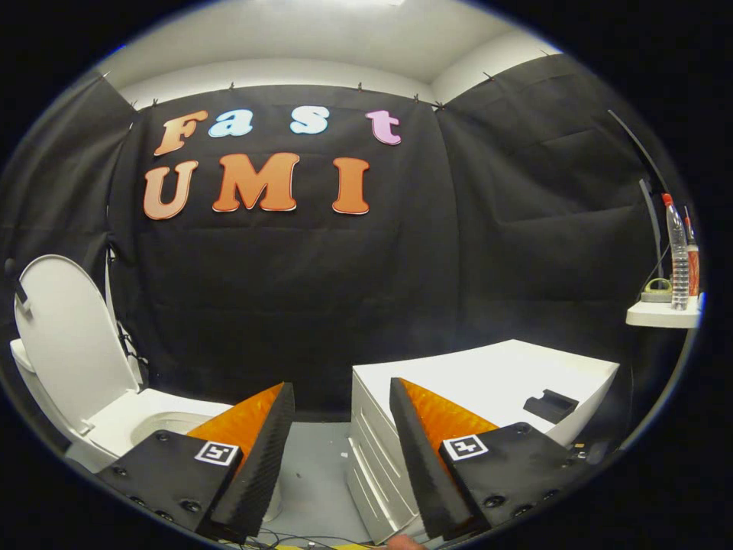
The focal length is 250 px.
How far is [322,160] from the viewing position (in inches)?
41.83

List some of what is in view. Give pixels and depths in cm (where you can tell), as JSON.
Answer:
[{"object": "white drawer cabinet", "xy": [494, 382], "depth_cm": 41.9}, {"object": "white shelf", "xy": [662, 313]}, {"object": "white toilet", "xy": [140, 424]}]

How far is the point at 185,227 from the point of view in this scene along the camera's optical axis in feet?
3.07

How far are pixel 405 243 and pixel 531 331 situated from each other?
2.449 ft

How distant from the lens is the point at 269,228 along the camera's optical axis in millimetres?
1017

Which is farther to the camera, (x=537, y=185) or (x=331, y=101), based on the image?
(x=331, y=101)

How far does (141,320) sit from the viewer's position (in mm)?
972

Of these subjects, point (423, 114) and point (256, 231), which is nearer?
point (256, 231)

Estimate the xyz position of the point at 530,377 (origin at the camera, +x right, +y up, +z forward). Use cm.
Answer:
(37.5, -25.3, 42.6)

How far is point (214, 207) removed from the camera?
953 millimetres

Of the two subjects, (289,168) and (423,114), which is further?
(423,114)

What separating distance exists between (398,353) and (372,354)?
136 millimetres

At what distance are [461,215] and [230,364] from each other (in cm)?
145.3

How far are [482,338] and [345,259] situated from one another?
78.9cm

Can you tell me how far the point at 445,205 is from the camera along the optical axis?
1199 mm

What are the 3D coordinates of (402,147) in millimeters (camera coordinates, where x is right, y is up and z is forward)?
(209, 773, 1164)

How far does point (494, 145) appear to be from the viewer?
99.1cm

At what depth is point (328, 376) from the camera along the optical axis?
1.11 meters
